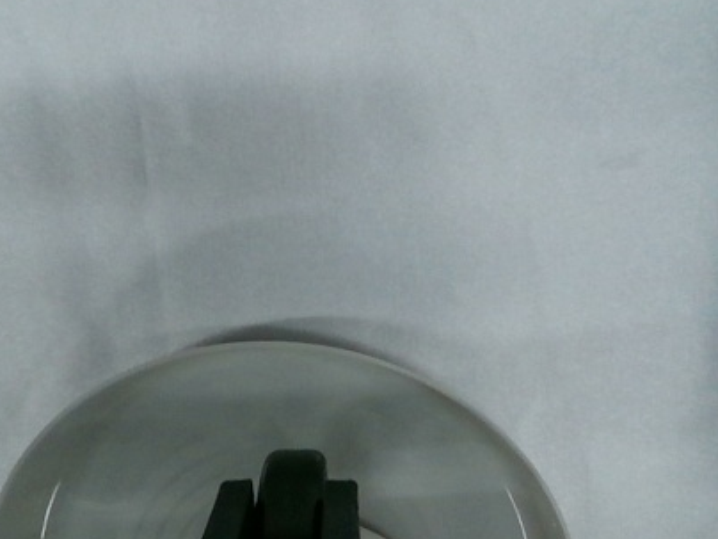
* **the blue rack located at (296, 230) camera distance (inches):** Not in frame.
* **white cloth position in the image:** (329, 72)
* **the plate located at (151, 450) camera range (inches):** 7.9
